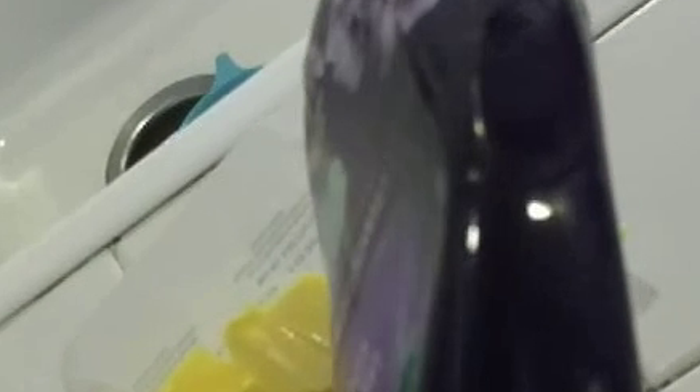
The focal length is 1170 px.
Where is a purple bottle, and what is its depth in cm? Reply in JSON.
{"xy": [450, 79], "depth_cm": 15.0}
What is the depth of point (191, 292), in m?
0.370
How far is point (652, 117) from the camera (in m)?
0.345
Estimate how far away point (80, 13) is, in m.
0.803
